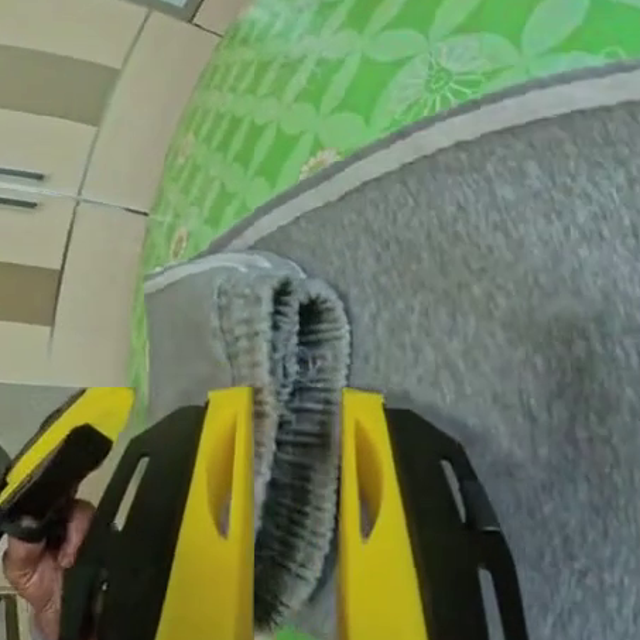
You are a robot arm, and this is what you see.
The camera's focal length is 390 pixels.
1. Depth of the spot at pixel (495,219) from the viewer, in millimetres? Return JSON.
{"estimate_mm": 157}
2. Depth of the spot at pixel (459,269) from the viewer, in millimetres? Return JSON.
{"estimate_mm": 165}
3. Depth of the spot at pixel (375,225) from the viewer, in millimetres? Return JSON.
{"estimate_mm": 208}
